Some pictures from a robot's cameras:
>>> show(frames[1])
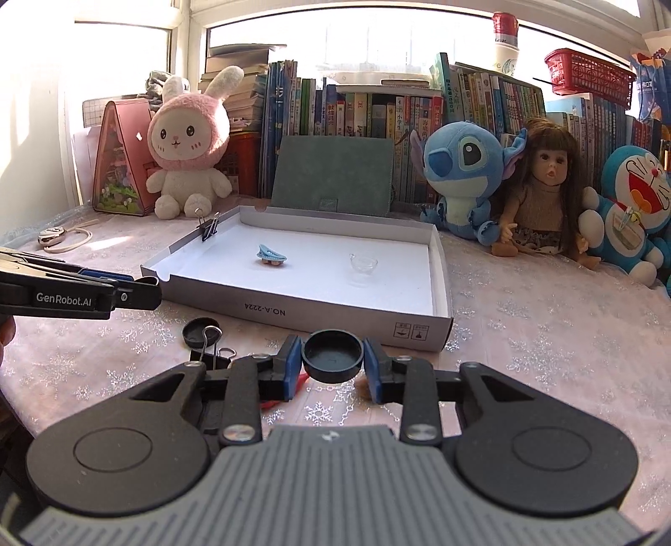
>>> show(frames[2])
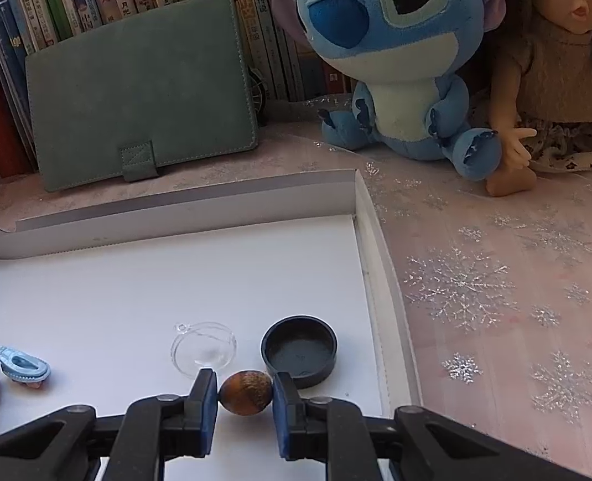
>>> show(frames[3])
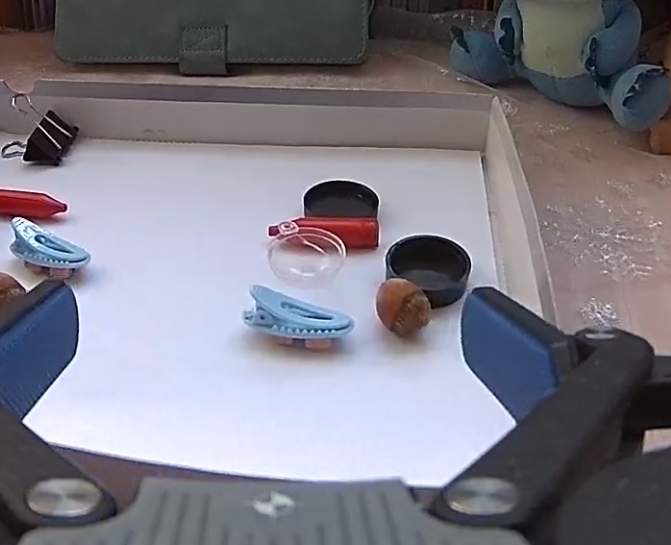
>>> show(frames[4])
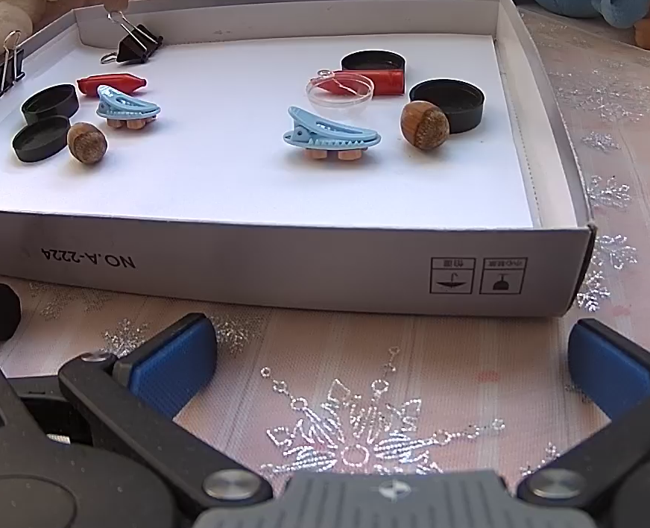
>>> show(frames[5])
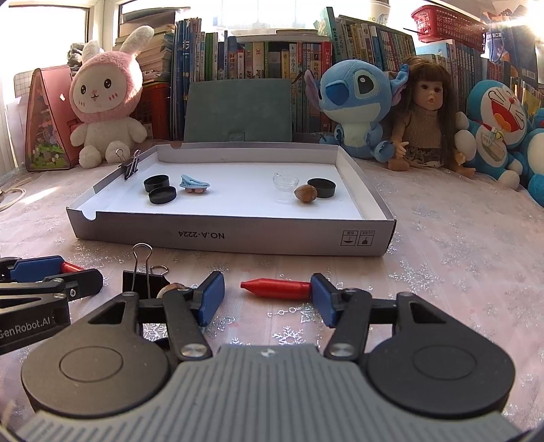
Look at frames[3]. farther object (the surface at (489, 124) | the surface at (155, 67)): surface at (155, 67)
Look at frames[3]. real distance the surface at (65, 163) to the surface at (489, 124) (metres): 0.22
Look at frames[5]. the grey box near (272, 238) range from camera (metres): 0.19
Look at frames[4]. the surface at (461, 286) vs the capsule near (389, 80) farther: capsule near (389, 80)
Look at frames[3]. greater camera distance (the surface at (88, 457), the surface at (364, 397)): surface at (364, 397)
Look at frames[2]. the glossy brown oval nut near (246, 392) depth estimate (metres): 0.14
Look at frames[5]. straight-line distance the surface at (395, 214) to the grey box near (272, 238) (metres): 0.16
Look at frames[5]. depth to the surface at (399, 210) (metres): 0.27
